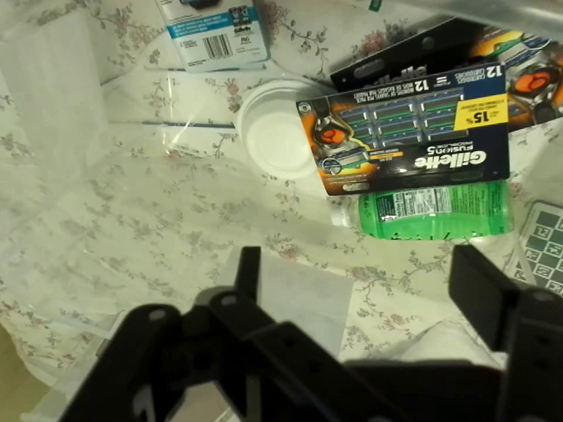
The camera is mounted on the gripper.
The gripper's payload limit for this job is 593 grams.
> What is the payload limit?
593 grams
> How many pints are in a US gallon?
There are 8 pints in a US gallon.
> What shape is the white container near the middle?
Round
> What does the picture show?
A black gripper over a floral surface with razor packs, a green bottle and a round white container.
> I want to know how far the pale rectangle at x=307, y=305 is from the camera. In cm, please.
52.9cm
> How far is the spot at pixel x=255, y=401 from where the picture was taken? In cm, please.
10.0cm
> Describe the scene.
Several packaged items, including dark Gillette razor packs, lie on a floral-patterned surface with a green bottle and a round white container. Clear plastic covers parts of the scene, and a black gripper reaches in from the bottom. A patterned board with dark squares is at the right edge.
